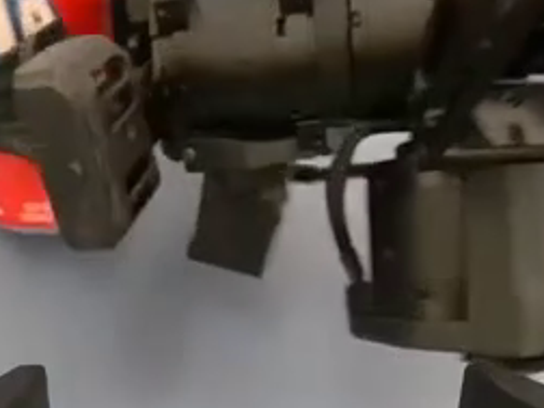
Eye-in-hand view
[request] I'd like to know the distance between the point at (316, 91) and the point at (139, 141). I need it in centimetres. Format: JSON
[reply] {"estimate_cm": 5.7}
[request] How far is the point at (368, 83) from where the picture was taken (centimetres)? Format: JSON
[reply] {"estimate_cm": 21.3}
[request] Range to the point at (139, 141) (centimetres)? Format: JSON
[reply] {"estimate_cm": 22.3}
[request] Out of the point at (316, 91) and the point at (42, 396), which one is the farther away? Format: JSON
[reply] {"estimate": "point at (316, 91)"}
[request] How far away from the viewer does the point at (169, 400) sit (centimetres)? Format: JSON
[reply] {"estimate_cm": 28.3}
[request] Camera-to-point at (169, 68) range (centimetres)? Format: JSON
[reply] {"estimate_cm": 23.0}
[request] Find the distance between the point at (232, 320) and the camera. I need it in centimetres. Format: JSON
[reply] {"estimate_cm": 32.0}
